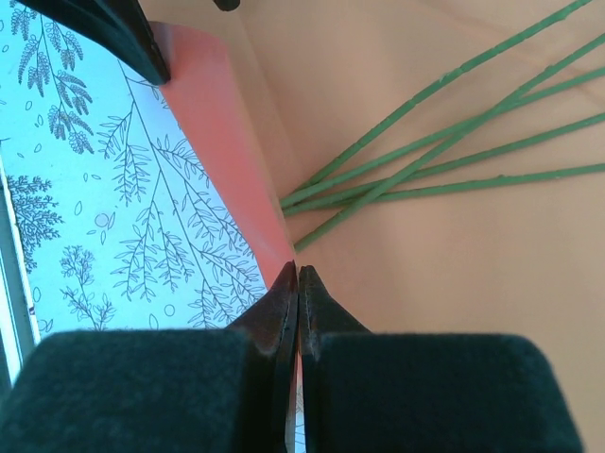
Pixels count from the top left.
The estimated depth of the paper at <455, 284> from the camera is 23 cm.
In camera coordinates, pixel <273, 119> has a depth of 22 cm.
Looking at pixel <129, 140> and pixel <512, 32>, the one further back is pixel <512, 32>.
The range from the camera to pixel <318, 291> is 11 cm.
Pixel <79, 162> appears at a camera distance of 21 cm.
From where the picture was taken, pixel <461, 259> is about 23 cm away.
